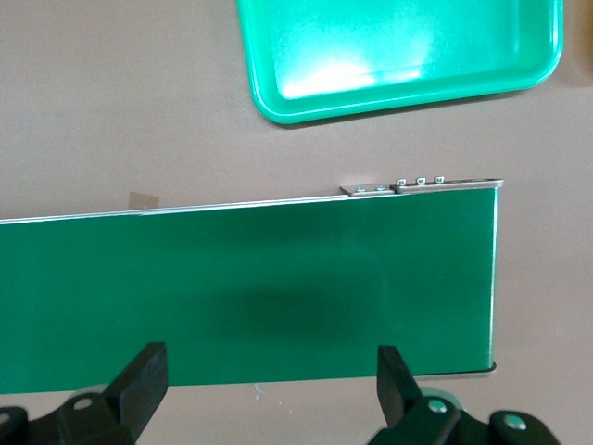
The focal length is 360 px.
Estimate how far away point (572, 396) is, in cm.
37.0
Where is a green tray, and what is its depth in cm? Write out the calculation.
Location: (398, 52)
Opposite edges: (246, 62), (559, 62)
Size in the image = 559 - 246 = 313 px
Physical size ≈ 25.4 cm
Depth = focal length × physical size / size in the image = 360 × 25.4 / 313 = 29.2 cm
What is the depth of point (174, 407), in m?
0.388
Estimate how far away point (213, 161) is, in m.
0.335
